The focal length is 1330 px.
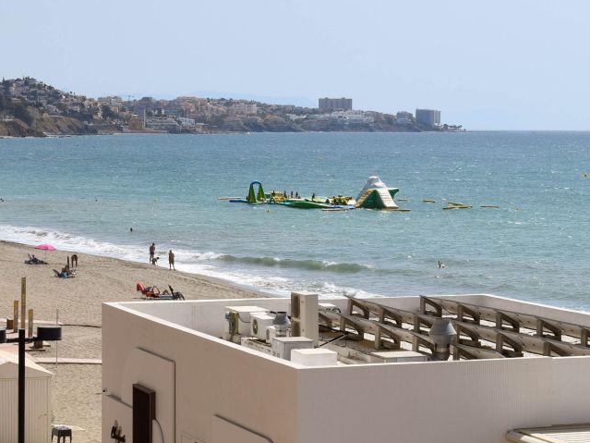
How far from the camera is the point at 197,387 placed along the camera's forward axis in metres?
20.7

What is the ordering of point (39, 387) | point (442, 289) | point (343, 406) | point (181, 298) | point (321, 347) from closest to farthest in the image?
point (343, 406) < point (321, 347) < point (39, 387) < point (181, 298) < point (442, 289)

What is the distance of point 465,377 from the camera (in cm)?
1812

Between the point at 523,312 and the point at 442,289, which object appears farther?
the point at 442,289

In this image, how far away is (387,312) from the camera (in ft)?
79.0

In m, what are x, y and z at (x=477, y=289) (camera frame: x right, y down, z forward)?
(9.45, 3.49, 68.36)

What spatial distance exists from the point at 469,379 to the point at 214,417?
161 inches

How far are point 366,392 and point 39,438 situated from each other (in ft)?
38.3

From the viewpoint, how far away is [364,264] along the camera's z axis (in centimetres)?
7833

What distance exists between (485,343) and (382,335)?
1775 millimetres

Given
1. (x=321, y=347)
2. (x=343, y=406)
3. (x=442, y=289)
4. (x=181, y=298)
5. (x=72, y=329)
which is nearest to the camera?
(x=343, y=406)

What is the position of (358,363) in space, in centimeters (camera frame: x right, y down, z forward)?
(95, 211, 1969)

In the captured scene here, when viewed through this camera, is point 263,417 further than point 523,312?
No

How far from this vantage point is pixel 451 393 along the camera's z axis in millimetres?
18046

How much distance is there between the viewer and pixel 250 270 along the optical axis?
74.9m

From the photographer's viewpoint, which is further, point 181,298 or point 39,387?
point 181,298

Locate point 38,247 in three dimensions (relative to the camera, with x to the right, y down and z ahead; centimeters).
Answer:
(-1519, 154, 7934)

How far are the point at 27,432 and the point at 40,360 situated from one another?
10.6 metres

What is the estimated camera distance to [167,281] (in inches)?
2588

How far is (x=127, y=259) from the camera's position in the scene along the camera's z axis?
80.0m

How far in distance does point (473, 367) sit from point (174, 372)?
18.4 feet

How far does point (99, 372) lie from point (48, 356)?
113 inches

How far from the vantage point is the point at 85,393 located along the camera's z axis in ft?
109
